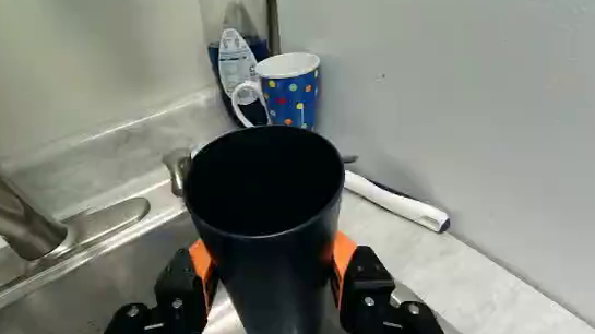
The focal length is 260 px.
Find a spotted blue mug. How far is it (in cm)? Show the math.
Position in the image: (286, 91)
Edge pixels: (235, 87), (318, 91)
Apparent size = sqrt((318 - 235)**2 + (91 - 87)**2) = 83 px
Physical size ~ 11.2 cm
Depth = focal length * physical size / apparent size = 260 * 11.2 / 83 = 35.1 cm
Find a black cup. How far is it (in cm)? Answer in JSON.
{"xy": [262, 189], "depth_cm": 17.3}
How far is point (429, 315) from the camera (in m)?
0.12
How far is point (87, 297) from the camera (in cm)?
33.8
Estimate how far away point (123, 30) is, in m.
0.35
